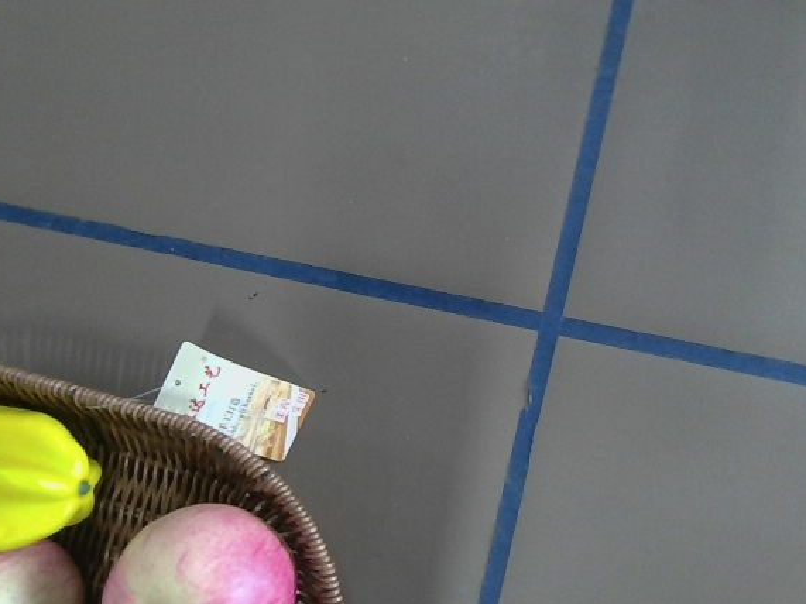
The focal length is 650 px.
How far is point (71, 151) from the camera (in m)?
0.370
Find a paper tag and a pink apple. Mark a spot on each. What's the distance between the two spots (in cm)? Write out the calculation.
Paper tag: pixel (249, 405), depth ≈ 33.7 cm
Pink apple: pixel (199, 593), depth ≈ 27.1 cm
Offset across the image ≈ 7.1 cm
Depth offset = 33.7 - 27.1 = 6.6 cm
Total distance = √(offset across the image² + depth offset²) = √(7.1² + 6.6²) = 9.7 cm
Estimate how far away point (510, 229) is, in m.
0.338
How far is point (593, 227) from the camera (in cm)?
33.2
